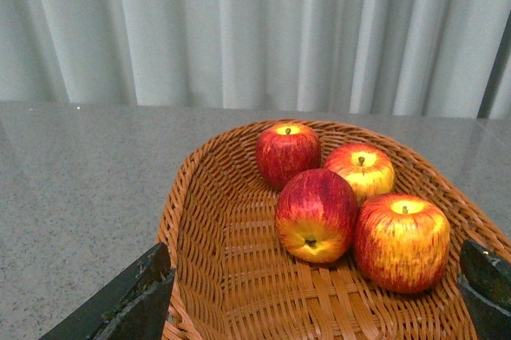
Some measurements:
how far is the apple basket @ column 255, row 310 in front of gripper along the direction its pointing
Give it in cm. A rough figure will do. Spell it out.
Nine centimetres
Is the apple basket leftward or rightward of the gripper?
Left
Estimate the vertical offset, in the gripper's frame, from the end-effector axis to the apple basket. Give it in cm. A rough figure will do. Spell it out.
Down fourteen centimetres
